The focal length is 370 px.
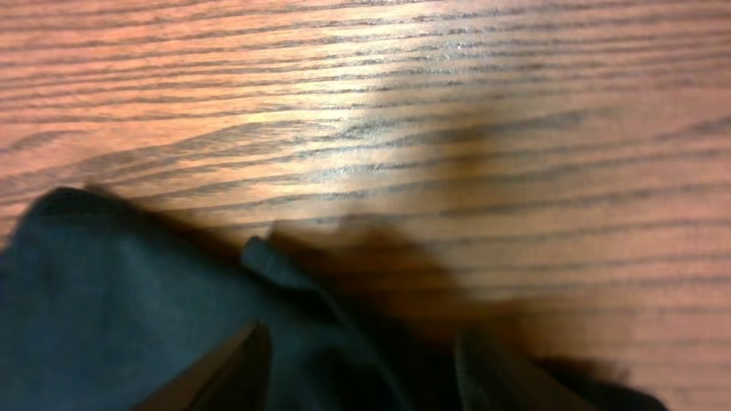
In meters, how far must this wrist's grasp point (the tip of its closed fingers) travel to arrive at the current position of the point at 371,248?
0.044

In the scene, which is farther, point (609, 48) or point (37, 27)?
point (37, 27)

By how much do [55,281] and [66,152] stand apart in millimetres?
52

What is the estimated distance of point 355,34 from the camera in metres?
0.118

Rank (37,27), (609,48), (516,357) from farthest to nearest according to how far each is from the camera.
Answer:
(37,27)
(609,48)
(516,357)

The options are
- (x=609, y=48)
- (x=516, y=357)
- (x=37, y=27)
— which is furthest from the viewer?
(x=37, y=27)

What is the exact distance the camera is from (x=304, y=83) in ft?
0.408

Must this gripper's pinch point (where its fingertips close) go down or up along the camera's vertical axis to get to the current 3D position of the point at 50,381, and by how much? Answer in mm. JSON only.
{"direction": "down", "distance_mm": 41}

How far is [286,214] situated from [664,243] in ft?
0.418

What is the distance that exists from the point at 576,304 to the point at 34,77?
215 mm

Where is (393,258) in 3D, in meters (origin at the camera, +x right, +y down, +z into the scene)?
(0.011, 0.020, 0.134)

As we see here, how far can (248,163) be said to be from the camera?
0.134 m

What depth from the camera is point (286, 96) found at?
126mm

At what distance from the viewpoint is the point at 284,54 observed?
123 mm

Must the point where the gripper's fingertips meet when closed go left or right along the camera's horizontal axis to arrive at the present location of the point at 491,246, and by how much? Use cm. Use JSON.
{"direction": "right", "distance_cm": 4.5}

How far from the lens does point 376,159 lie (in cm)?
12.7

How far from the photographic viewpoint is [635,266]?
12.2 cm

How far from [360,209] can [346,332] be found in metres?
0.046

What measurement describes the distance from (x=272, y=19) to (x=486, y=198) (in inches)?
3.62

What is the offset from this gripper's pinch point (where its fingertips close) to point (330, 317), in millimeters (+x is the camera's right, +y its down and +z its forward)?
(-11, 7, 42)

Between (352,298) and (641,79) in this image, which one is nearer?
(641,79)

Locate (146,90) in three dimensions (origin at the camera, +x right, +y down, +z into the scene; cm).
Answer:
(-7.8, -4.1, 13.3)

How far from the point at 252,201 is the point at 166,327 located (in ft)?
0.200

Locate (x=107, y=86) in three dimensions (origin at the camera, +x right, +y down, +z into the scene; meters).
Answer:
(-0.094, -0.043, 0.135)

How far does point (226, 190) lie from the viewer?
0.137m

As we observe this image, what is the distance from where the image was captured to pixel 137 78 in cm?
13.3

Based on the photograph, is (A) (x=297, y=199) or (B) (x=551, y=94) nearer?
(B) (x=551, y=94)
